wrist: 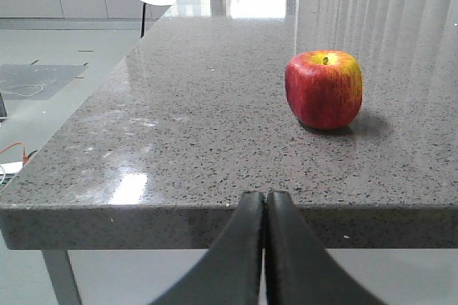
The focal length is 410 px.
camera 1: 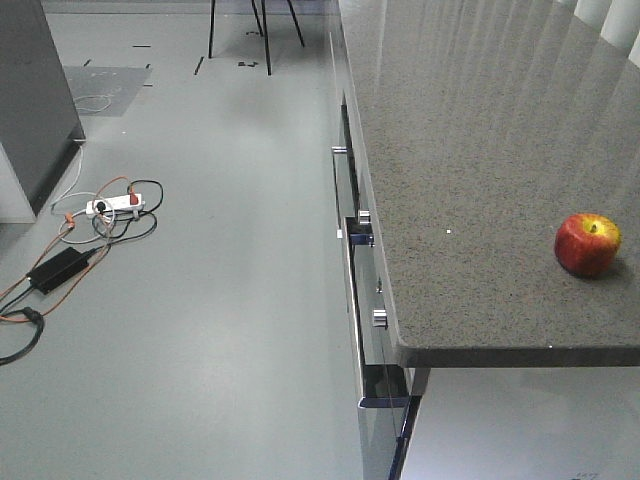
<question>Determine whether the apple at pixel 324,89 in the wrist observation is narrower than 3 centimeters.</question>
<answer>nope</answer>
